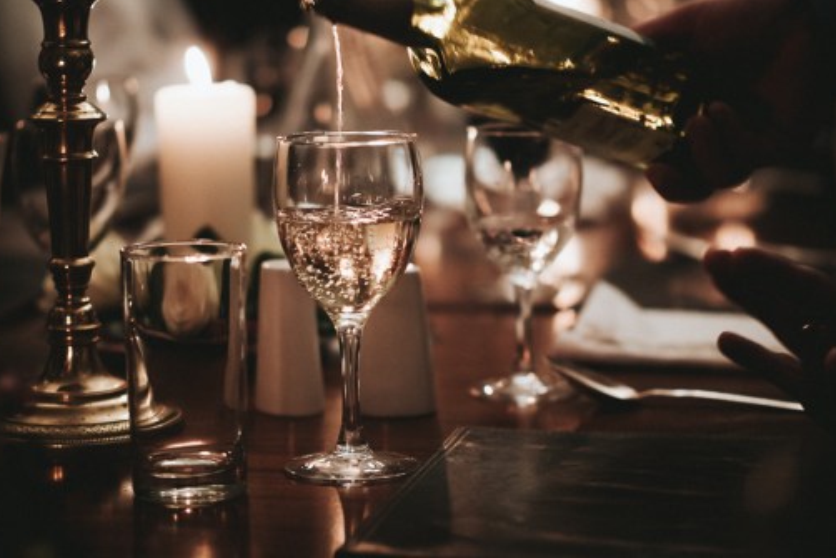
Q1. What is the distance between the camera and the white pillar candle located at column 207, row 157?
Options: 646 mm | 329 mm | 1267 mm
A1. 1267 mm

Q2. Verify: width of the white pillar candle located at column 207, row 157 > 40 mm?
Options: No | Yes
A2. Yes

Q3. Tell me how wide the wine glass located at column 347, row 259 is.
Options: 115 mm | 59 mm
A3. 59 mm

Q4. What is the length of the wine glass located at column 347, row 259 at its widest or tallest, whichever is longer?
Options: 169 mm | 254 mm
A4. 169 mm

